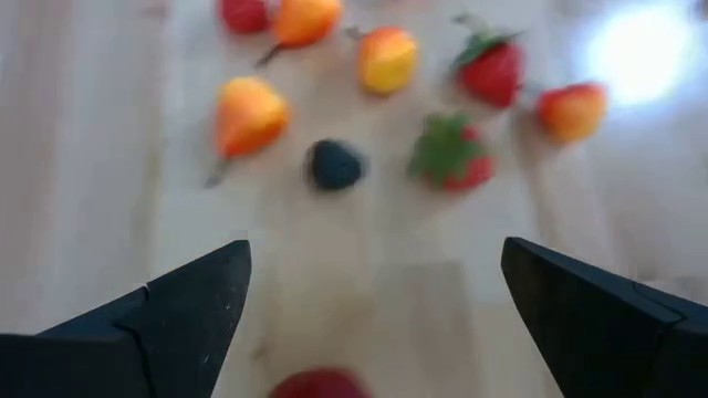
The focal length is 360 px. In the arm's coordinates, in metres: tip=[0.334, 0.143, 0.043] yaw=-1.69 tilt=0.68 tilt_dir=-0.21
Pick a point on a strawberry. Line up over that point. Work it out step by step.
Strawberry: at (454, 160)
Spot straight below the gripper: (366, 275)
Gap right in the image ≈ 0.036 m
Gap up in the image ≈ 0.047 m
Image right, in the arm's axes = (cos(yaw), sin(yaw)) = (cos(-1.69), sin(-1.69)) = (-0.119, -0.993)
Image up, in the arm's axes = (-sin(yaw), cos(yaw)) = (0.993, -0.119)
Move = gap right × image right + gap up × image up = 0.036 × (-0.119, -0.993) + 0.047 × (0.993, -0.119) = (0.042, -0.041) m
New position = tip + move = (0.334, 0.143) + (0.042, -0.041) = (0.376, 0.102) m
Distance to move = √(0.042² + (-0.041)²) = 0.059 m
Lined up before the move (within 0.02 m)? 0.059 ≥ 0.02, so no
